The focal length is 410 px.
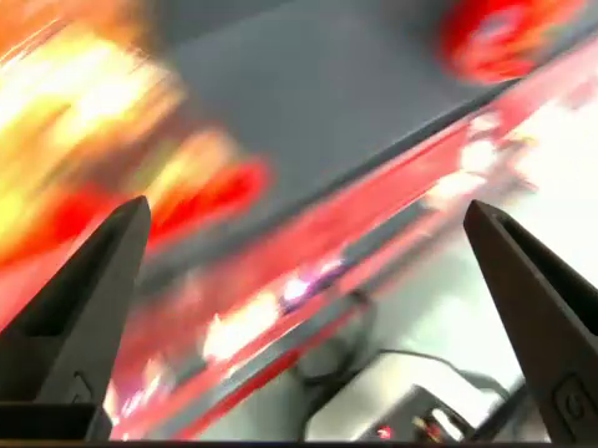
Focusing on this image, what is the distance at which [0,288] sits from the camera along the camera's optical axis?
0.578 feet

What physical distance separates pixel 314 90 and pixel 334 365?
0.944m

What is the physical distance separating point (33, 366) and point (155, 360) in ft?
0.507

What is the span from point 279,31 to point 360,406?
846 millimetres

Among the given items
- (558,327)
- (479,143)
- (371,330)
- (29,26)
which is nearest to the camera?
(558,327)

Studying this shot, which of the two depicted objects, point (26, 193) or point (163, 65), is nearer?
point (26, 193)

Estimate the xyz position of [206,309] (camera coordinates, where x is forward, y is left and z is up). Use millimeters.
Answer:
(214, 49, -45)

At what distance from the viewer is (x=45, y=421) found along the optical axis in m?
0.060

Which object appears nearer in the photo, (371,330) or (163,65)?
(163,65)

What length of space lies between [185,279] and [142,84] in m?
0.091

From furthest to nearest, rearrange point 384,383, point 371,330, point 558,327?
1. point 371,330
2. point 384,383
3. point 558,327

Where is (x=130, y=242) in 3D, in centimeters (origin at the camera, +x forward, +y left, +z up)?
(10.6, 4.4, -0.5)

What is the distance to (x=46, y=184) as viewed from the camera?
6.59 inches

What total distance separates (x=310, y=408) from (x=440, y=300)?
50.3 centimetres

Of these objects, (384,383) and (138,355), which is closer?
(138,355)

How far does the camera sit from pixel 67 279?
0.086 metres

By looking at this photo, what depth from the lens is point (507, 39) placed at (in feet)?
0.883

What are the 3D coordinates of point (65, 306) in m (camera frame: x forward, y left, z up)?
(0.083, 0.049, -0.017)

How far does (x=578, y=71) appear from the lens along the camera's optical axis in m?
0.336

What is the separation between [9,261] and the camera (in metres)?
0.173

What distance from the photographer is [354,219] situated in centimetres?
25.6

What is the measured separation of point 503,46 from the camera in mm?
274

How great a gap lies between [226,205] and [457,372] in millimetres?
925
